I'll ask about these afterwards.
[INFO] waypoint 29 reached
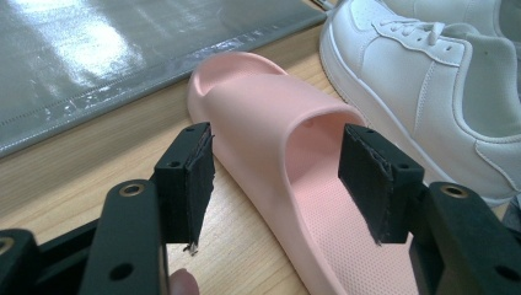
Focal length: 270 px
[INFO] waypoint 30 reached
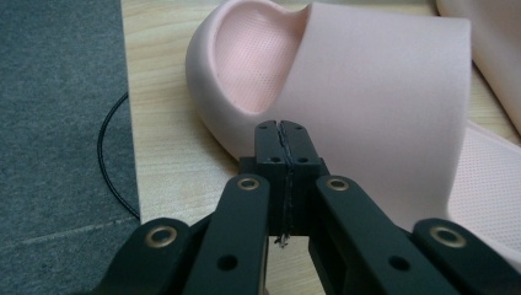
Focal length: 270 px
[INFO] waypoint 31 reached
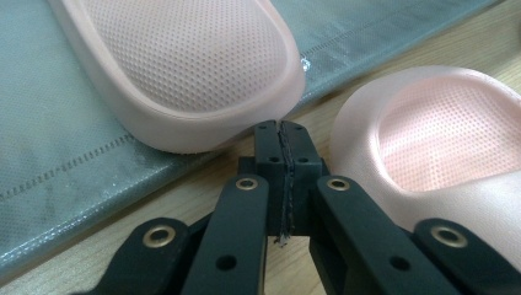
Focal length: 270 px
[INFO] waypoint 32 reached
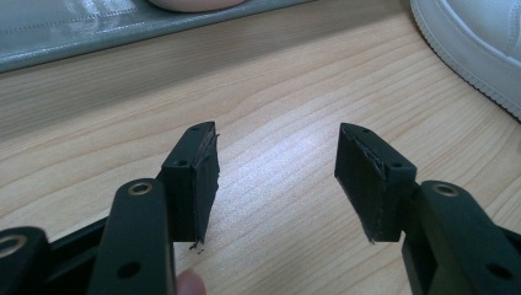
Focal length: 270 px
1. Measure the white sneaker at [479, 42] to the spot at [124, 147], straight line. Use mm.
269
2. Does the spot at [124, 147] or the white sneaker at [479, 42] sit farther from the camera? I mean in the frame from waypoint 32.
white sneaker at [479, 42]
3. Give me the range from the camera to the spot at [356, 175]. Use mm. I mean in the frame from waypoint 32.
93
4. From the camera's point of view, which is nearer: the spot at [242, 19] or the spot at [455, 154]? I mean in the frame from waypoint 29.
spot at [455, 154]
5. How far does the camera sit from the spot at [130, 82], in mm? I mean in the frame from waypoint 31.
96
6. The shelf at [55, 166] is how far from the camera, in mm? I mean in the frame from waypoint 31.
110
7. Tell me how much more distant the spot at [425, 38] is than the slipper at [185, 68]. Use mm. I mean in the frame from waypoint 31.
74
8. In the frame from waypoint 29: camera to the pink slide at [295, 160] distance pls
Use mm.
216
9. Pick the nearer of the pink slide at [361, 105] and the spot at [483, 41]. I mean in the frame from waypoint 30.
pink slide at [361, 105]
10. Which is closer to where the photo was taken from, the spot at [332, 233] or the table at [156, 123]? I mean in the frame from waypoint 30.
spot at [332, 233]
